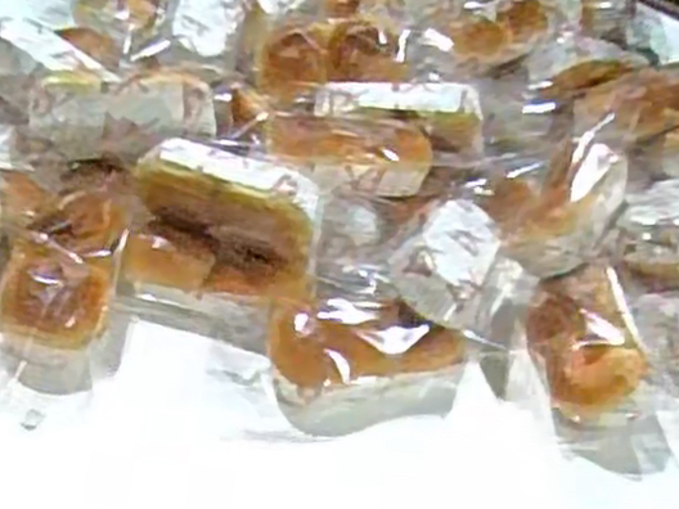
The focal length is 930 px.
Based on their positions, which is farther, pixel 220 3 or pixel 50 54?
pixel 220 3

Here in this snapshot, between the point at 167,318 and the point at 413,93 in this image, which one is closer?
the point at 167,318

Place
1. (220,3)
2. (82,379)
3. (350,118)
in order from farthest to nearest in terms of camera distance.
(220,3) → (350,118) → (82,379)

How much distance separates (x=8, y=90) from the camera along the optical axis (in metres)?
0.731

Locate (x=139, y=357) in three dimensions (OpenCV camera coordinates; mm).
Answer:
(-138, 71, 641)

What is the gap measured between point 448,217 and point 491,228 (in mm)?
39

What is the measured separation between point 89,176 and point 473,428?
0.335m

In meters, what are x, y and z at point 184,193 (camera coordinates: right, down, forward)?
(-0.114, -0.045, 0.685)

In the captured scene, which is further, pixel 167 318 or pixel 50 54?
pixel 50 54

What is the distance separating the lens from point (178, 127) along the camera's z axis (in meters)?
0.696

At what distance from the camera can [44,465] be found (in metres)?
0.580

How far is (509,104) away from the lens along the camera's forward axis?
856 millimetres

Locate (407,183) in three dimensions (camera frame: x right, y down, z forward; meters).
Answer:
(0.054, -0.057, 0.746)

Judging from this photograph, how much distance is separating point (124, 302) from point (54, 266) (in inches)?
2.26

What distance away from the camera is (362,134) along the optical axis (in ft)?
2.396

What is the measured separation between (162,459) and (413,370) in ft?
0.587

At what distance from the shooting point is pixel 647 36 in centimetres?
103.5

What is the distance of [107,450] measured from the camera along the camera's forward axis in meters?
0.594

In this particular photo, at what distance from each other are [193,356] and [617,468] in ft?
0.978

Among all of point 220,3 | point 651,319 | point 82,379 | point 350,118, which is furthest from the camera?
point 220,3

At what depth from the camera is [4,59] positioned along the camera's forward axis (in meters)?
0.737

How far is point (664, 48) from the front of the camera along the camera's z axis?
3.434 feet

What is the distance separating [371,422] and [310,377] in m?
0.056
